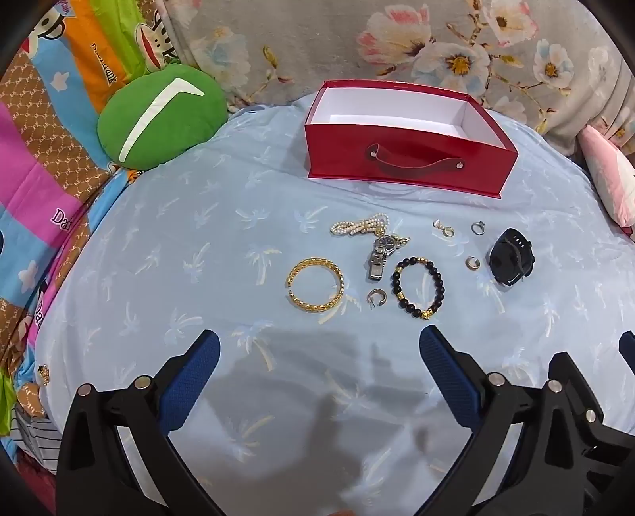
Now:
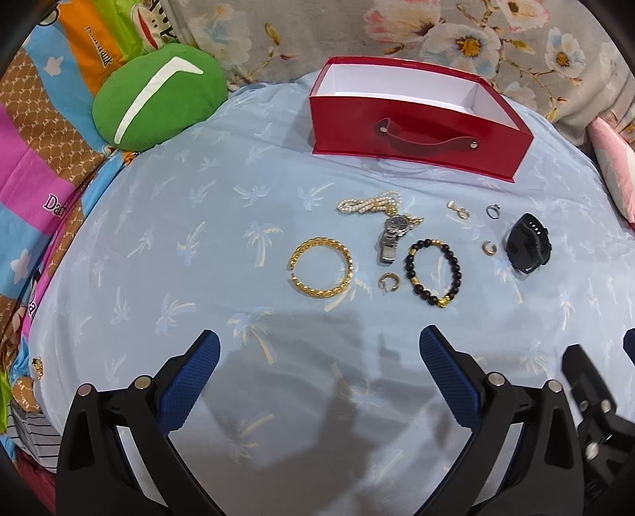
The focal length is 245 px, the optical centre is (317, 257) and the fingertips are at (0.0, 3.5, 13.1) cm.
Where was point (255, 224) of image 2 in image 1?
[256, 245]
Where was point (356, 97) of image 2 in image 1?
[348, 124]
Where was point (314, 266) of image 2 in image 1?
[309, 283]
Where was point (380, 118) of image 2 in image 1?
[370, 144]
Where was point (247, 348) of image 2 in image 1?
[249, 357]
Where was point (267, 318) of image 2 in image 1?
[268, 330]
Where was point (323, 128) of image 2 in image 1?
[317, 154]
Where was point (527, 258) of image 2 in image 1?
[510, 270]
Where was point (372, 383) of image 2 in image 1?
[365, 388]
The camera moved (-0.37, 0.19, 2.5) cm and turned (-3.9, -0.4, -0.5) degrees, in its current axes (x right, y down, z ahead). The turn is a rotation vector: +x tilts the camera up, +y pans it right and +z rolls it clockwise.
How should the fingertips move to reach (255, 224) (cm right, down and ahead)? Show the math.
Same point in image 1: (256, 245)
Lens distortion: small
Without the rotation = (256, 245) rotated by (3.9, 0.4, 0.5) degrees = (258, 228)
Shift in y = 228 - 224 = 4 px, too small to triangulate
Depth ≈ 26.2 cm
Right of the camera ≈ -6.8 cm
Down from the camera ≈ -3.7 cm
From the fingertips = (right, down, depth) - fingertips = (-6.8, -3.7, 26.2) - (0.0, 3.5, 13.1) = (-6.8, -7.2, 13.1) cm
If I closed now, would that point be between the fingertips? no
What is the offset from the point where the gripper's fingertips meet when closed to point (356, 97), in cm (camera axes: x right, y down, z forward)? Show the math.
Same point in image 1: (348, 124)
Lens distortion: too large to triangulate
Depth ≈ 24.8 cm
Right of the camera ≈ 4.8 cm
Down from the camera ≈ -19.5 cm
From the fingertips = (right, down, depth) - fingertips = (4.8, -19.5, 24.8) - (0.0, 3.5, 13.1) = (4.8, -23.0, 11.7) cm
If I closed now, would that point be between the fingertips? no
